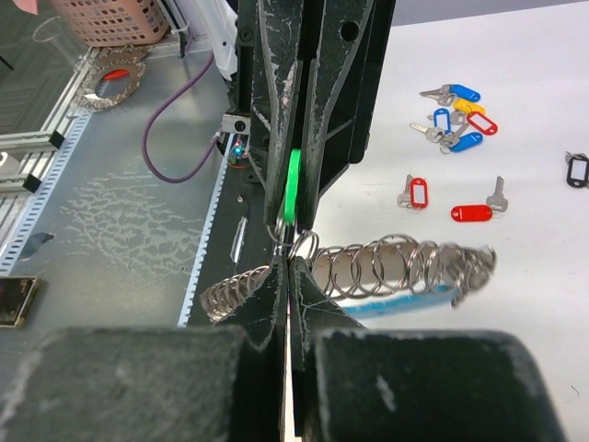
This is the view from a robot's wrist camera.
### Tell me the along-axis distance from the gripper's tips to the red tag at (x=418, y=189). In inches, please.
Around 10.2 in to go.

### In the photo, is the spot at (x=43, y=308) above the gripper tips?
No.

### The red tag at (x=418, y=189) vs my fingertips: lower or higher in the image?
In the image, the red tag at (x=418, y=189) appears higher than the fingertips.

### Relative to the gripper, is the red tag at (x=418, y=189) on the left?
No.

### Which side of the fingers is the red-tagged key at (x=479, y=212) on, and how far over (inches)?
Best guess: 9.3 in to the right.

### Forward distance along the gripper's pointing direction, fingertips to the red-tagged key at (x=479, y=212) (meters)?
About 0.211 m.

